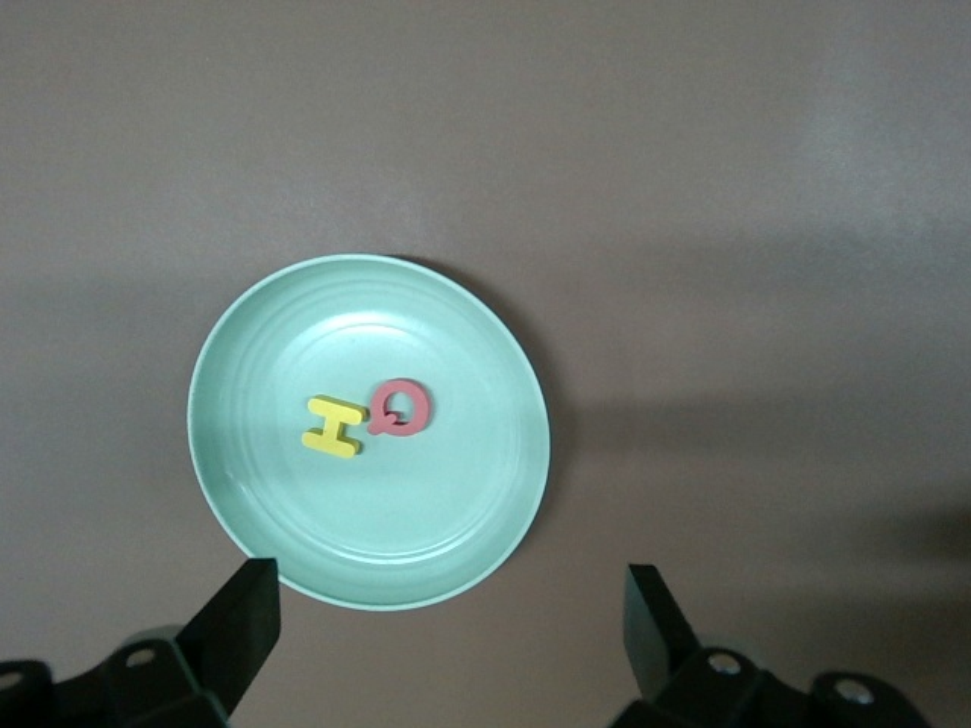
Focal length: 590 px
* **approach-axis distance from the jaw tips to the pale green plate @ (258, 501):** 17.6 centimeters
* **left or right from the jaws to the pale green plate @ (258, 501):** left
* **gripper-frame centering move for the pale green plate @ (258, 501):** 12.6 centimeters to the left, 3.0 centimeters down
